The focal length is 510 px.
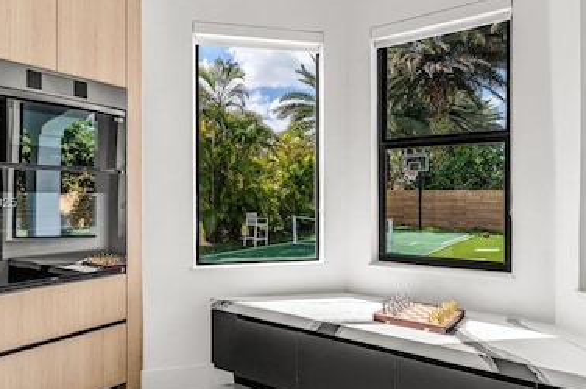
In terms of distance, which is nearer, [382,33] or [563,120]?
[563,120]

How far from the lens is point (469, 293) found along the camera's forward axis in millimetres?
2919

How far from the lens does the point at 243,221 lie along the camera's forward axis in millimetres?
3507

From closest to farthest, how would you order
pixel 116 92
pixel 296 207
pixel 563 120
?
pixel 563 120
pixel 116 92
pixel 296 207

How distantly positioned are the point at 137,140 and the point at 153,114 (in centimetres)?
20

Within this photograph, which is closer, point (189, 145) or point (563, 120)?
point (563, 120)

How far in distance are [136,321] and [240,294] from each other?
0.66m

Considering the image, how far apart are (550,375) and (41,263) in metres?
2.40

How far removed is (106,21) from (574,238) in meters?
2.77

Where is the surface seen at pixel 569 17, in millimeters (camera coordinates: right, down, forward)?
(1371, -874, 2494)

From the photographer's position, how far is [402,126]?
3.33 meters

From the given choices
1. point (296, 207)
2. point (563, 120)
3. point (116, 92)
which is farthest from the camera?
point (296, 207)

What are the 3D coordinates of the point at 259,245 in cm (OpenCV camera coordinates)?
(-22, 35, 352)

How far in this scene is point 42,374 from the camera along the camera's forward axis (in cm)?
262

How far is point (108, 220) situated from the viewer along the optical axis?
9.78 feet

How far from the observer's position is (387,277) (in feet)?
10.8

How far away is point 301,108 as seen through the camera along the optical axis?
3.57m

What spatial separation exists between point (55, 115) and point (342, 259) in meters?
1.96

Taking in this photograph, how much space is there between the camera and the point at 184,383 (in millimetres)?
3271

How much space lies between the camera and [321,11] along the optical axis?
3509mm

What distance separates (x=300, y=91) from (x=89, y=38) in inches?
53.4

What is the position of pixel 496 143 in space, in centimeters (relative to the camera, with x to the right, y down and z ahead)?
(118, -29, 293)

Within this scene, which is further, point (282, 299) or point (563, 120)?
point (282, 299)
